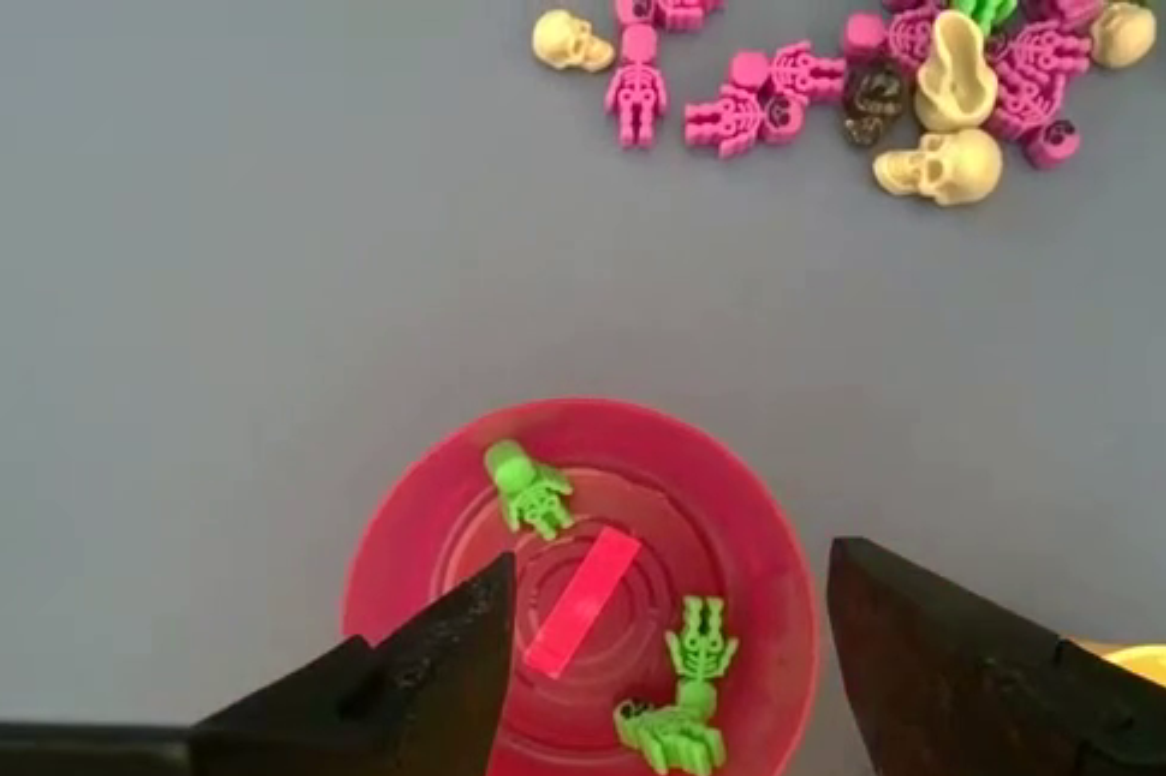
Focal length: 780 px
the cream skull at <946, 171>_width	2.0cm.
